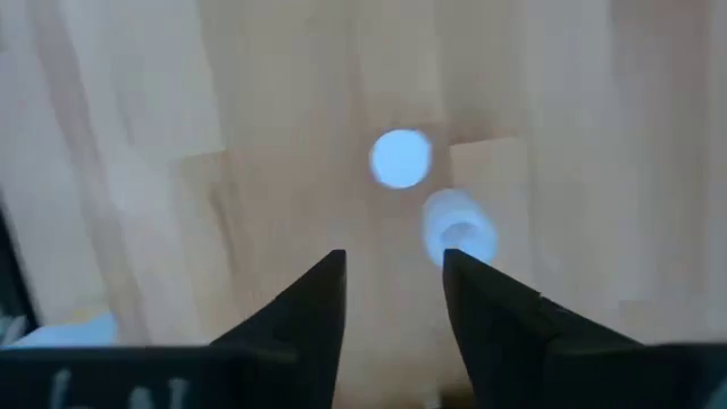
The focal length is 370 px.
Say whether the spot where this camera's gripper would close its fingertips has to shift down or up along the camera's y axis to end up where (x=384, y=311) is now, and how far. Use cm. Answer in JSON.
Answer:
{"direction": "down", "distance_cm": 5.5}

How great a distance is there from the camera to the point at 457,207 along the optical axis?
17.9 cm

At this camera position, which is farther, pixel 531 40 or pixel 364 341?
pixel 364 341

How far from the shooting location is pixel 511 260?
0.744 ft

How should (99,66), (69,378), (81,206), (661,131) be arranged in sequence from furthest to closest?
(81,206)
(99,66)
(661,131)
(69,378)

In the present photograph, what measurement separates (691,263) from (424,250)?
6.05 inches

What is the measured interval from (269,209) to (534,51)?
0.185 m

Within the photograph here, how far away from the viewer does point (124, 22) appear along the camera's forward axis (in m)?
0.235

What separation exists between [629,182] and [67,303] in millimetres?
399

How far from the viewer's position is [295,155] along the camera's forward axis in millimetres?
235

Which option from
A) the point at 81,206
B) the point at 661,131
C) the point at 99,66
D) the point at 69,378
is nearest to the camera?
the point at 69,378

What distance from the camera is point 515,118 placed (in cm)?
21.2

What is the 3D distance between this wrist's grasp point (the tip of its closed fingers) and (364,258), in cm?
13.3

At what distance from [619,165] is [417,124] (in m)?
0.118

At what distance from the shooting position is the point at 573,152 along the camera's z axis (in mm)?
211

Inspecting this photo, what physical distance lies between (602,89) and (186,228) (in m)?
0.274

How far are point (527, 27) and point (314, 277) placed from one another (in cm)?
19.5

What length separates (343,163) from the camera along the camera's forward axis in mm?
231

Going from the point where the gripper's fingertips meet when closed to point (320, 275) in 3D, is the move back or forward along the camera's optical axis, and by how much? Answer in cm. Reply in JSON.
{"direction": "back", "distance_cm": 2.5}

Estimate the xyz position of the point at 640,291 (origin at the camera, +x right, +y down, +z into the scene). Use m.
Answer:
(0.167, 0.054, 0.219)

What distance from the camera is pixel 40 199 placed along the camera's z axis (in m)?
0.269

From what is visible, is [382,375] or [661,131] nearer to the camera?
[661,131]

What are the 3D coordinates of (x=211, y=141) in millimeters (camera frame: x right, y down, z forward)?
(-99, -40, 241)

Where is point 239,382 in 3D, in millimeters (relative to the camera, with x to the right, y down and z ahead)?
(-12, 17, 35)

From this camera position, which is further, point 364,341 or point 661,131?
point 364,341

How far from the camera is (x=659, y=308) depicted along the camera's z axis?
0.219 meters

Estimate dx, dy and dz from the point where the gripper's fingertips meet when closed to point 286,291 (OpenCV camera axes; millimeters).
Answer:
(-26, 0, -32)
